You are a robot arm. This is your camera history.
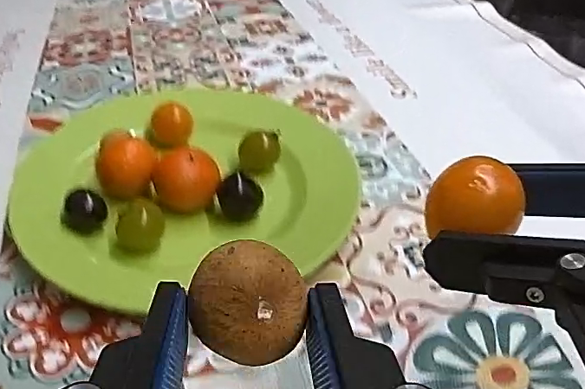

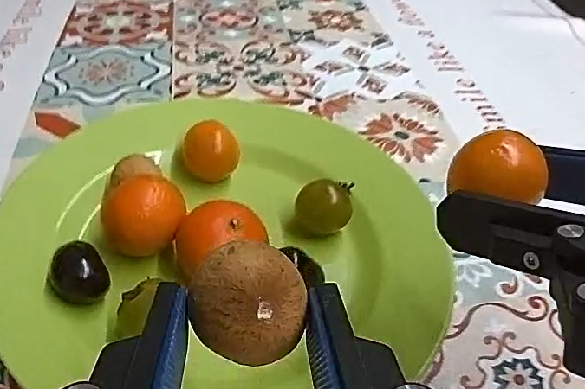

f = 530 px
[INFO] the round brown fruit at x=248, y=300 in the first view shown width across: 2.6cm
